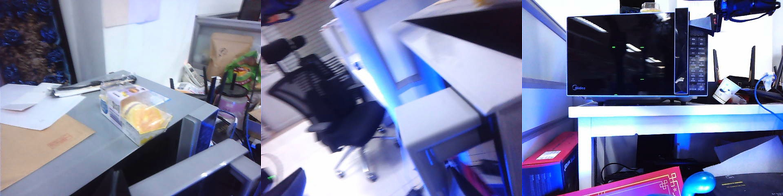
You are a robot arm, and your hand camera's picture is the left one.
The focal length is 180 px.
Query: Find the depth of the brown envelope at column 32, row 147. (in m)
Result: 0.280 m.
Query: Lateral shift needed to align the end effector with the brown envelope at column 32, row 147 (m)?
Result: Left 0.144 m.
